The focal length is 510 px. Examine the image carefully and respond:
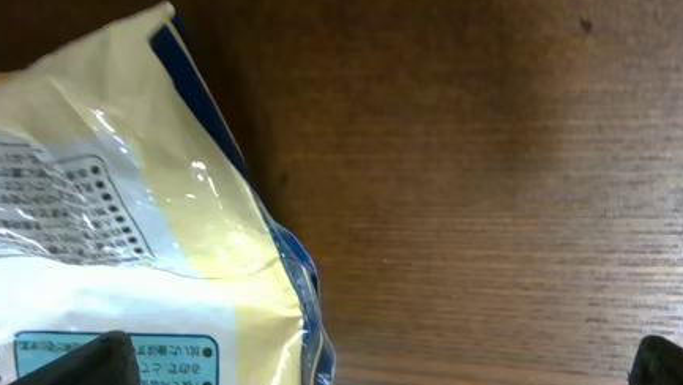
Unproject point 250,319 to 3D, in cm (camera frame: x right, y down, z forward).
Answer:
(-2.1, 3.0, 12.4)

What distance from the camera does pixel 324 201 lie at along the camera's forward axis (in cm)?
13.5

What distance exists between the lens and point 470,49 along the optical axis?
10.6 cm

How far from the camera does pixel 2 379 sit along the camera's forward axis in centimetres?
15.2

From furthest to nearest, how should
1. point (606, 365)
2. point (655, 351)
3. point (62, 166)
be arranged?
point (606, 365) → point (62, 166) → point (655, 351)

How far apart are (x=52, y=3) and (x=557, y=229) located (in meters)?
0.13

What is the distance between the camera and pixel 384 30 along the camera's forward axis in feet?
0.36

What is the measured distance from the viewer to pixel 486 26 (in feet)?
0.34

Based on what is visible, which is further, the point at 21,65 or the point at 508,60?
the point at 21,65

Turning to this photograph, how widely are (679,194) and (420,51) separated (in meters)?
0.07

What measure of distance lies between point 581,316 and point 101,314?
0.12m

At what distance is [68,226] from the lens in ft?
0.38

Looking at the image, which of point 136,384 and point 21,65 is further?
point 21,65

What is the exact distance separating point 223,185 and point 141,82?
0.084ft

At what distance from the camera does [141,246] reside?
11.5cm

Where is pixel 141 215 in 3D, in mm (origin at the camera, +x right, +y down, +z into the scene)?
(-41, 5, 110)

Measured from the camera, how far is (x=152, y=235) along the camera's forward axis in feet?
0.37

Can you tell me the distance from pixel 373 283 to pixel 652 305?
0.07m

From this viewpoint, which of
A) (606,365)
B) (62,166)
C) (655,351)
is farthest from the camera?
(606,365)

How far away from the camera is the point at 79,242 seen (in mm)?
119

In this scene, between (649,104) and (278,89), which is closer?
(649,104)

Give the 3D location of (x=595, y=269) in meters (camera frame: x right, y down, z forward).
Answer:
(0.063, 0.019, 0.123)

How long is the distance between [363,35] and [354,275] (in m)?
0.07
